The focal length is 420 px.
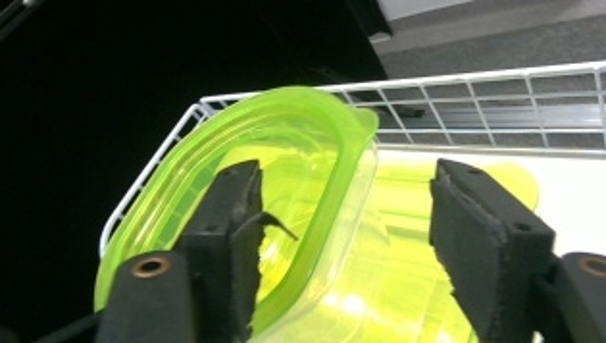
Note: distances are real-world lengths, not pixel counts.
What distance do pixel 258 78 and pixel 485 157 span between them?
1261 mm

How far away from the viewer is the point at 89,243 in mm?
1096

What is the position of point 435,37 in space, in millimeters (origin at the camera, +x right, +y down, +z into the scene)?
(562, -565, 1747)

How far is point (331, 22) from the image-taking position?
1.27 meters

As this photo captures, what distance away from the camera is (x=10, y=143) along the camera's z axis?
955 mm

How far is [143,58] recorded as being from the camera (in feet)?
3.76

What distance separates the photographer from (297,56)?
1442 mm

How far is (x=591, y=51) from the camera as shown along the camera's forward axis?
1.29 metres

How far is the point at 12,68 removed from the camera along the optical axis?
3.101 feet

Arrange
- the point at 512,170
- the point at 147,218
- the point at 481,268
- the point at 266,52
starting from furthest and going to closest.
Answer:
1. the point at 266,52
2. the point at 147,218
3. the point at 512,170
4. the point at 481,268

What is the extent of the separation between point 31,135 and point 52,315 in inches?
17.49

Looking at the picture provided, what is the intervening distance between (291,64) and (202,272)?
1.45 meters

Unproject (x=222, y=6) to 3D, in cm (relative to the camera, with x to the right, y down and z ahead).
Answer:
(-24.8, -50.8, 129.2)

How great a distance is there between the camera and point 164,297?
0.204 feet

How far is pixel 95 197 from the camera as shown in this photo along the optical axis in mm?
1095

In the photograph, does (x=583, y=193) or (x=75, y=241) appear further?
(x=75, y=241)

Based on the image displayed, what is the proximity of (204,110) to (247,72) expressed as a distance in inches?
42.09

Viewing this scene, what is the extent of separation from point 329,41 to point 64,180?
860 millimetres

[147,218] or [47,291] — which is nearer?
[147,218]

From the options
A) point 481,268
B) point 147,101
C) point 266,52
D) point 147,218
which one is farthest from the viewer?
point 266,52

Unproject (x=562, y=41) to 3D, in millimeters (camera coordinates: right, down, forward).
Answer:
(875, -437, 1375)

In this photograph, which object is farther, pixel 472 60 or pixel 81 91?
pixel 472 60

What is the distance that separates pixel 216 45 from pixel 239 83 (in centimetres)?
14.1
